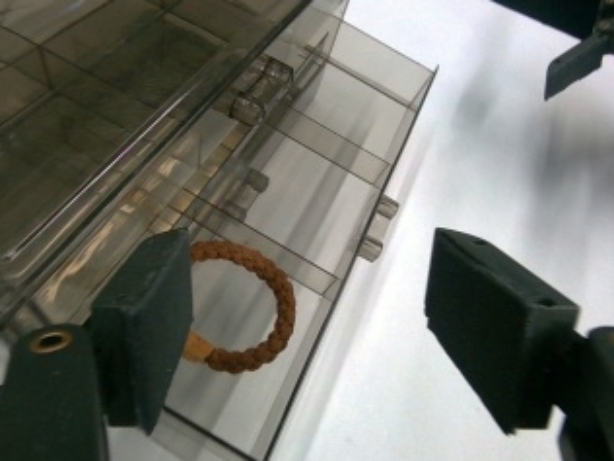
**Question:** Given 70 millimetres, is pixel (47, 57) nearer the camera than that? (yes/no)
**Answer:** no

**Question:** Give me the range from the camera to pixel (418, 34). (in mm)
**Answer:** 374 millimetres

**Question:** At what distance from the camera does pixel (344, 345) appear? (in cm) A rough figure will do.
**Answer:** 21 centimetres

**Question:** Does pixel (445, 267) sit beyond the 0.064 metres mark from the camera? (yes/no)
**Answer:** yes

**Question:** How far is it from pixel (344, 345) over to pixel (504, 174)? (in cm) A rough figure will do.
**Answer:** 18 centimetres

